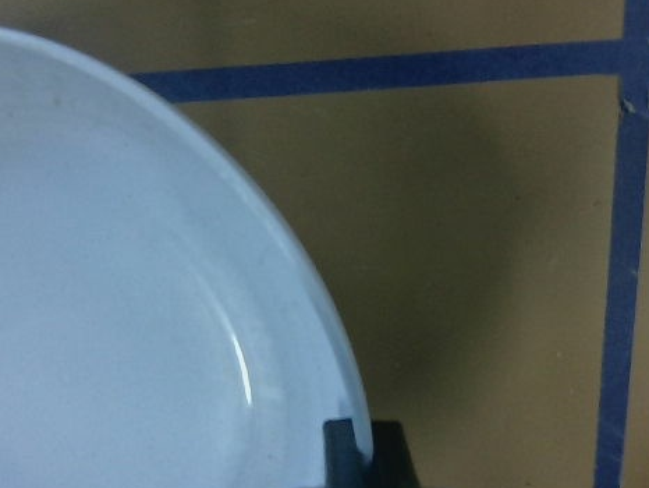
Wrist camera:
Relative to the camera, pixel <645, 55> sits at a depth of 19 cm.
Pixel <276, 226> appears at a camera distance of 17 cm.
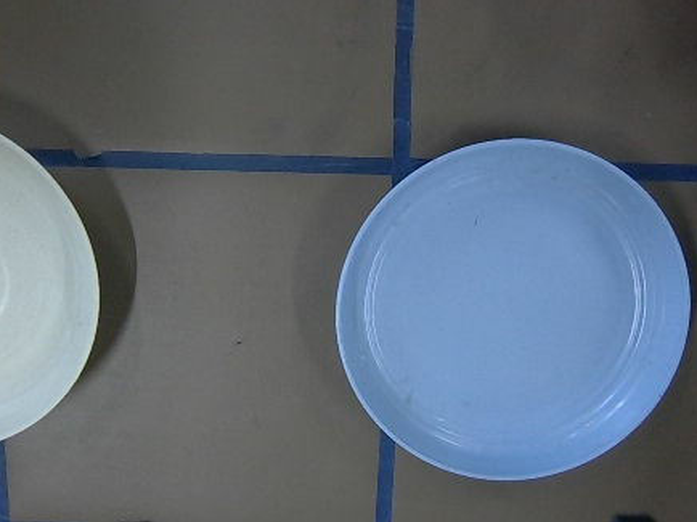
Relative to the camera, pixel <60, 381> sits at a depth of 44 cm.
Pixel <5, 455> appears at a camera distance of 47 cm.
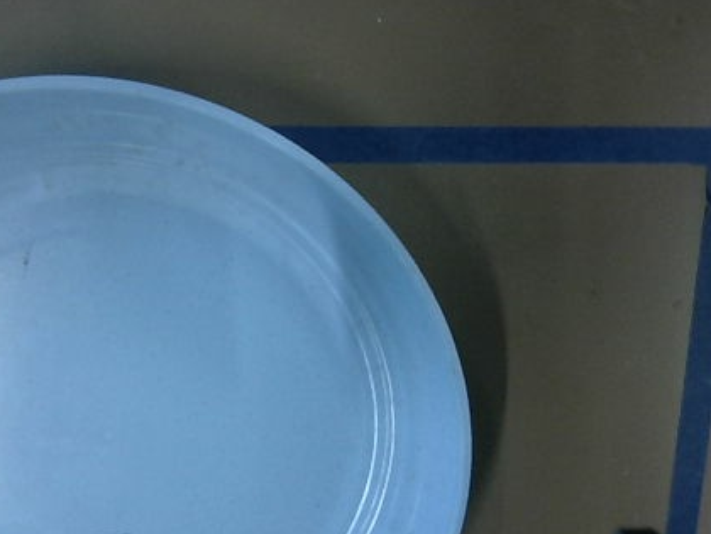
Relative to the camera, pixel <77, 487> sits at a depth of 22 cm.
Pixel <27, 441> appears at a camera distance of 22 cm.
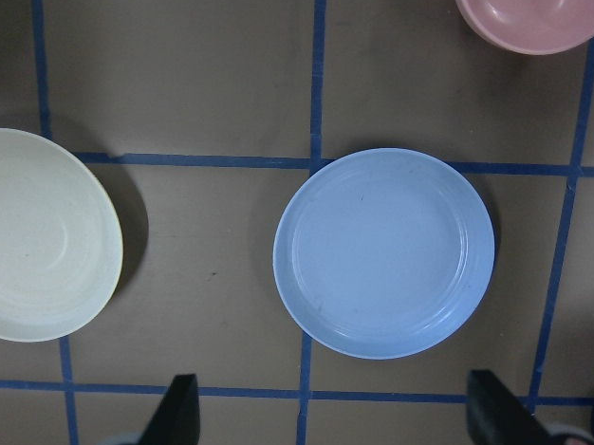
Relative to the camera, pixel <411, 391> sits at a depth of 46 cm.
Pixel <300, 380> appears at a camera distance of 46 cm.
